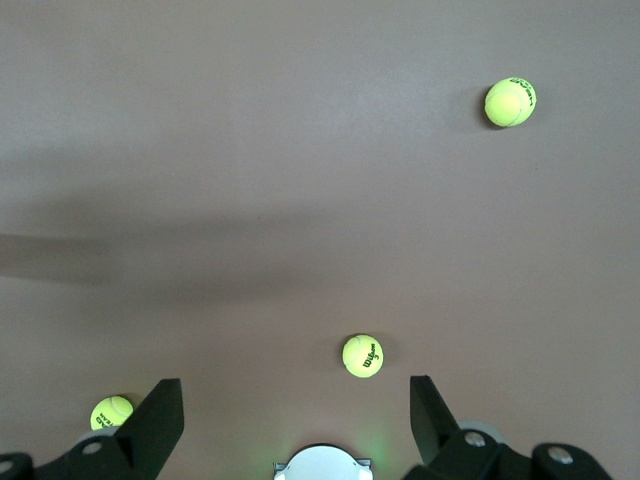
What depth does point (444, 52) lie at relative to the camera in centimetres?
56.2

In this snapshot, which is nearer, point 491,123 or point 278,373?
point 491,123

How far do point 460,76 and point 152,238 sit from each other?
546 millimetres

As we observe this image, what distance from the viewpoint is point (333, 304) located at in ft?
2.163

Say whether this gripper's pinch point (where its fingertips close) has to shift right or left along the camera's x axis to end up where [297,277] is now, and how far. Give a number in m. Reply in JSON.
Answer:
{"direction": "left", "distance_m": 0.031}

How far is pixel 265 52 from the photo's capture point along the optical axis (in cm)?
56.8

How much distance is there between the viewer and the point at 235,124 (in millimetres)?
593

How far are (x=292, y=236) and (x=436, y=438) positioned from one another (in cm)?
52.8

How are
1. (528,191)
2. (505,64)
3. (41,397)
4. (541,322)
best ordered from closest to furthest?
(505,64), (528,191), (541,322), (41,397)

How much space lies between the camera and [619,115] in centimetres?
57.8

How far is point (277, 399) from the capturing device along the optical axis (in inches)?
27.70

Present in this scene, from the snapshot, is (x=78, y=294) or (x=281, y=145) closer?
(x=281, y=145)

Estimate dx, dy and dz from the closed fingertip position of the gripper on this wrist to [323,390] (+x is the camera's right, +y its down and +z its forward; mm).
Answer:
(13, 209, 534)

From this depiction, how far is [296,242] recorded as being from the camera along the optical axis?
63.5 cm

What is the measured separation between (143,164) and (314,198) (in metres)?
0.276

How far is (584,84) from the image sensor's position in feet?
1.865

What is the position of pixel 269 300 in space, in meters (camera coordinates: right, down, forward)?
(-0.090, 0.100, 0.659)

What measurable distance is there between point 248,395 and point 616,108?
2.497 feet

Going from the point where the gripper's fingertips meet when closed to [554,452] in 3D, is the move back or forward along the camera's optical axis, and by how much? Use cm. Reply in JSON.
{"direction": "back", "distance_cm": 6.7}

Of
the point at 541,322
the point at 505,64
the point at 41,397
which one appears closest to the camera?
the point at 505,64

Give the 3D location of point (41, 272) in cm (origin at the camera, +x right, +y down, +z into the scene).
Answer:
(-47.9, 5.3, 65.4)

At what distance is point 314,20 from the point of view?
0.556 m

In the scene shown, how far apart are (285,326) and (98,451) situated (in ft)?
1.889

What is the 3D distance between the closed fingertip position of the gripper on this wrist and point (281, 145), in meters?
0.485

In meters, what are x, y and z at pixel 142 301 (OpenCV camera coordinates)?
(-0.310, 0.103, 0.664)

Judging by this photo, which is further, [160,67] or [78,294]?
[78,294]

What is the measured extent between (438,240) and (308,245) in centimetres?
21.2
